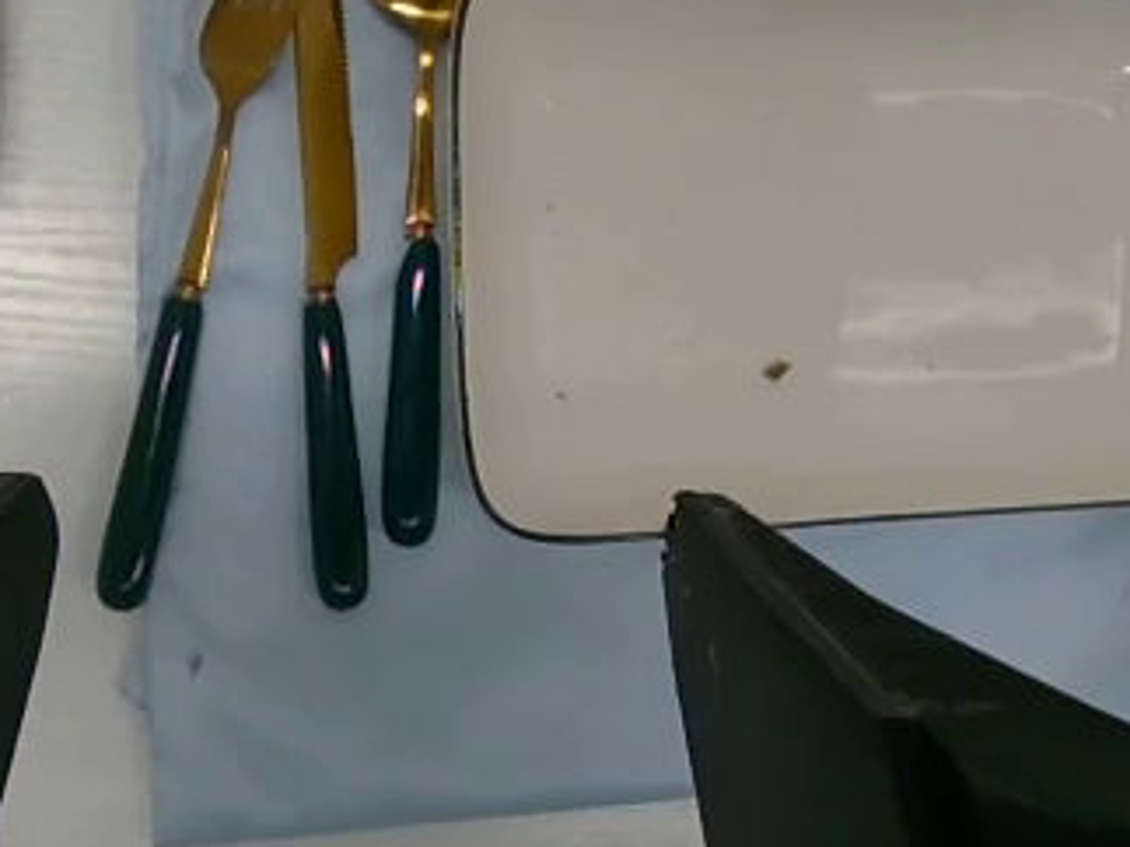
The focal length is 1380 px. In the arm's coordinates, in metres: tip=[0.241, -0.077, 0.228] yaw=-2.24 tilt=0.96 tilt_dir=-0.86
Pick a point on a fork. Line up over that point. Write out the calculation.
Fork: at (253, 5)
Going straight down, the gripper lands at: (171, 460)
Error right in the image ~ 0.020 m
Error up in the image ~ 0.119 m
Image right, in the arm's axes = (cos(yaw), sin(yaw)) = (cos(-2.24), sin(-2.24)) = (-0.620, -0.784)
Image up, in the arm's axes = (-sin(yaw), cos(yaw)) = (0.784, -0.620)
Move = error right * image right + error up * image up = 0.020 * (-0.620, -0.784) + 0.119 * (0.784, -0.620) = (0.081, -0.089) m
New position = tip + move = (0.241, -0.077) + (0.081, -0.089) = (0.322, -0.166) m
Length of the move = sqrt(0.081**2 + (-0.089)**2) = 0.120 m
Already lined up (within 0.02 m)? 0.120 >= 0.02, so no
